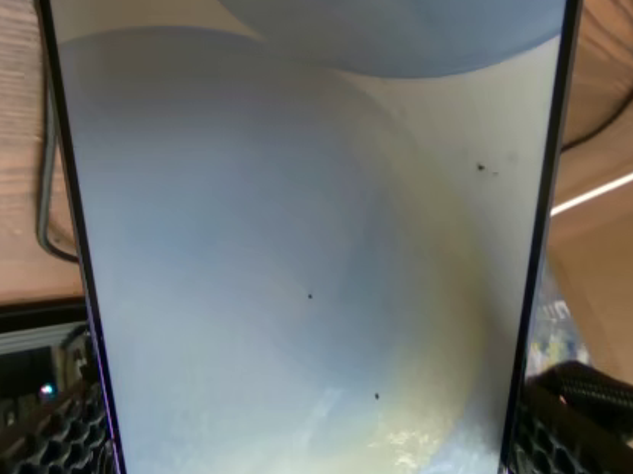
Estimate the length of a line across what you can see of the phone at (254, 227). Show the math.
Physical size ≈ 7.7 cm
Edges: (75, 227), (545, 227)
Size in pixels = 545 - 75 = 470 px
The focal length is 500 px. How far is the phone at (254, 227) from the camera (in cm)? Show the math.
Distance = focal length × physical size / size in pixels = 500 × 7.7 / 470 = 8.2 cm
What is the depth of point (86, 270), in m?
0.08
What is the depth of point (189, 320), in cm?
8.4
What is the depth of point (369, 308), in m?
0.08
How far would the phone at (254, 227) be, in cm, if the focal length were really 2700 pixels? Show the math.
Distance = focal length × physical size / size in pixels = 2700 × 7.7 / 470 = 44.2 cm
